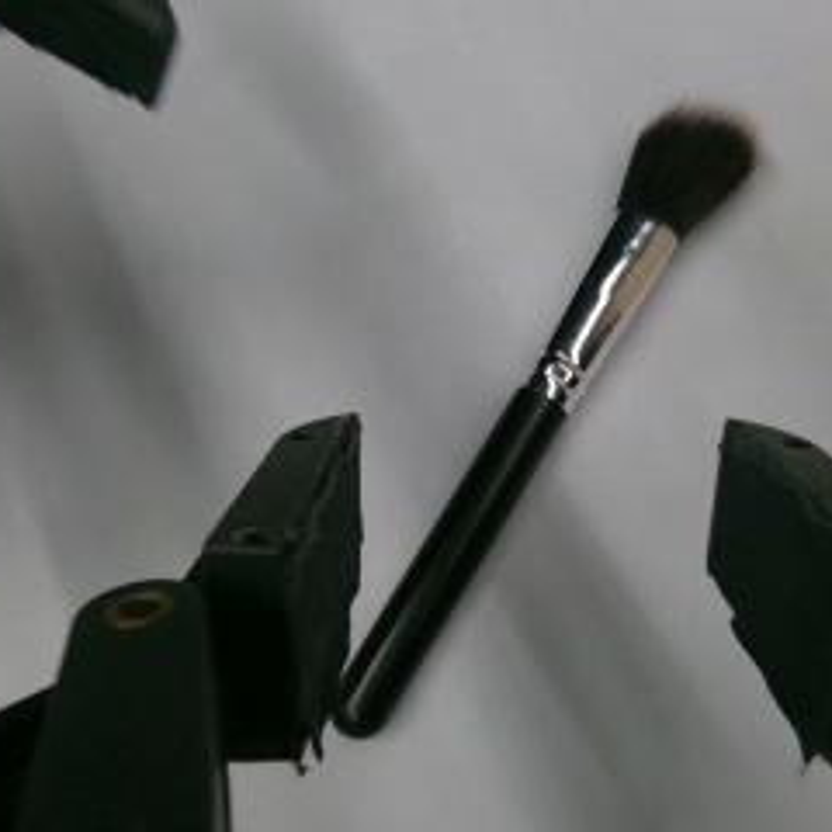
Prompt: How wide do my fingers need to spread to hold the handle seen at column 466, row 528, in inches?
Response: I'd say 0.4in.

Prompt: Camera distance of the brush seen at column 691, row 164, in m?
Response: Roughly 0.165m from the viewpoint.

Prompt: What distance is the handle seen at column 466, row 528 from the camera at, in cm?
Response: Its depth is about 14.8cm.

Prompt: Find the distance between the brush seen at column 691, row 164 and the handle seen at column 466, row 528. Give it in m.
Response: Estimated: 0.093m.

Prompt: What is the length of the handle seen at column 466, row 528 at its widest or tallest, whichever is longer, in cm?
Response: It comes to about 7.5cm.

